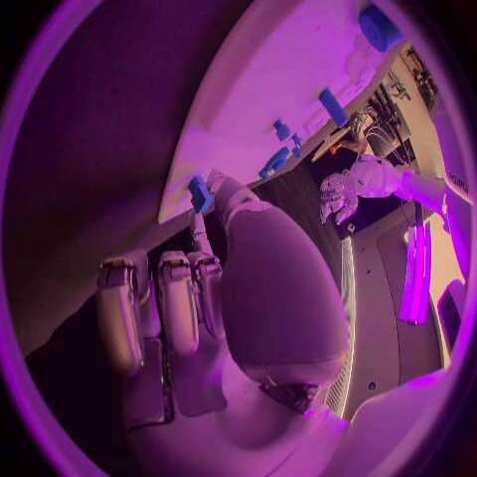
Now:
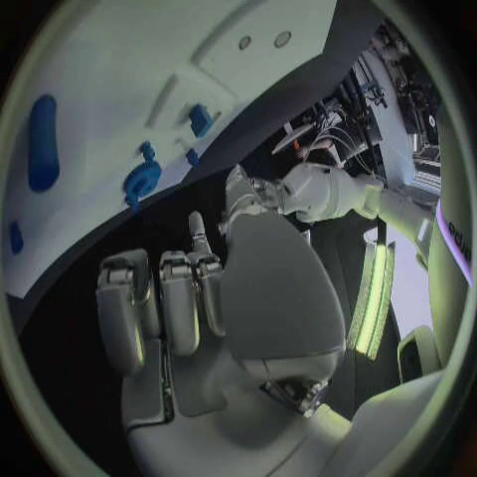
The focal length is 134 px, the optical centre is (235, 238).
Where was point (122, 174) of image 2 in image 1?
[275, 156]
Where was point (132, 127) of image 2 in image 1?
[301, 128]
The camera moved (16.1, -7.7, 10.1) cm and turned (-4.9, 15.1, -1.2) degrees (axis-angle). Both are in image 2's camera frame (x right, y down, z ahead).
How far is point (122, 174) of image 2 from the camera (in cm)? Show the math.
Same point in image 1: (275, 156)
Lens distortion: too large to triangulate
Depth by eye ≈ 12.7 cm
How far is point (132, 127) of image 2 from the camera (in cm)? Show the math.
Same point in image 1: (301, 128)
Lens distortion: too large to triangulate
Depth by eye ≈ 8.6 cm
